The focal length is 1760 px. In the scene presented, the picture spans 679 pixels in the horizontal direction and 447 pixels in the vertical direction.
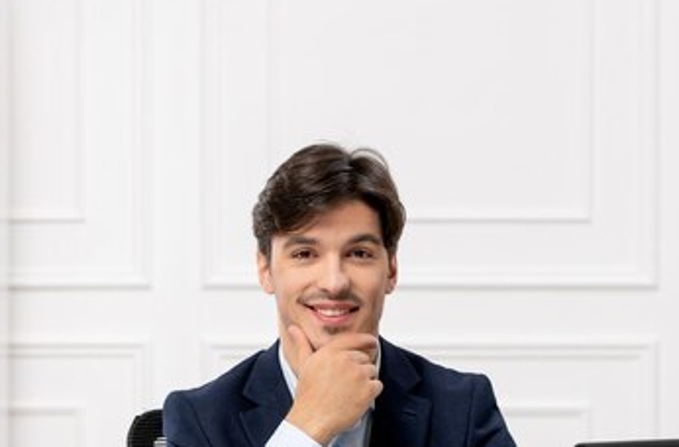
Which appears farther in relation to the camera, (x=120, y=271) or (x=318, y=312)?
(x=120, y=271)

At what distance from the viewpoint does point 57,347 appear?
420 cm

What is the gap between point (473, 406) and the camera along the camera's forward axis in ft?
7.41

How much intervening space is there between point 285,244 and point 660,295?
7.34 ft

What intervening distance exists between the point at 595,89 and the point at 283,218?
2237 millimetres

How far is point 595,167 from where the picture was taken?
4.30 m

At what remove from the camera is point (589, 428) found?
4247 mm

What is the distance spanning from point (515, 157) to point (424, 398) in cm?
210

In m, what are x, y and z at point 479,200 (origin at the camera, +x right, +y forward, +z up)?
(0.34, 4.29, 0.05)

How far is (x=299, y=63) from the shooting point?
4.28m

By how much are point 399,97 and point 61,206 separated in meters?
0.86

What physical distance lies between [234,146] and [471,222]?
0.60 m

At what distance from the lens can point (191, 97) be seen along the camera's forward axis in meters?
4.26

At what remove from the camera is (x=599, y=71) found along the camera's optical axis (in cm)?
430

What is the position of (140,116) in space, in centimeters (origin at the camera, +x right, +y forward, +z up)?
(-48, 425, 26)

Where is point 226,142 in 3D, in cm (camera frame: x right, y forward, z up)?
(-27, 425, 20)

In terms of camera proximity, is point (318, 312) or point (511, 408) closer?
point (318, 312)

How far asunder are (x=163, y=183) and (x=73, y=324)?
1.33 ft

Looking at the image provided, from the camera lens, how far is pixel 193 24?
4.26m

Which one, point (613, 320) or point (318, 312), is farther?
point (613, 320)

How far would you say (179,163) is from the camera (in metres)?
4.25
